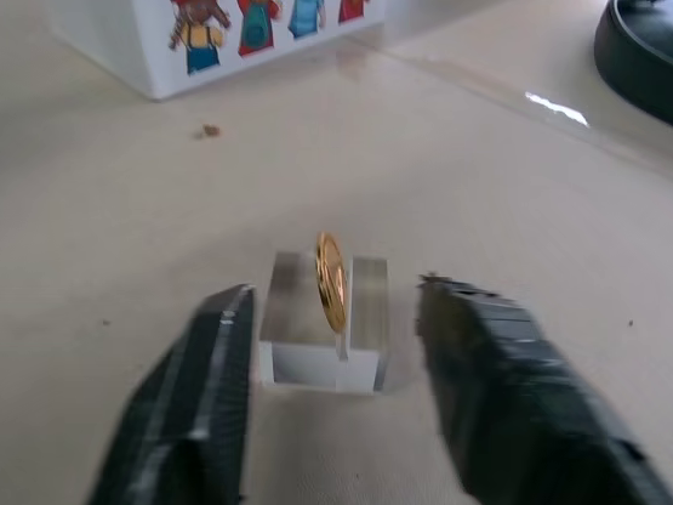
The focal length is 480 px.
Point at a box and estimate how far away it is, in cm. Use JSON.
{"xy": [169, 29], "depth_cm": 19.6}
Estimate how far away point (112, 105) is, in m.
0.217
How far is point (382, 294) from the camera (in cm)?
11.7
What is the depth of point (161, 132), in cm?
19.9
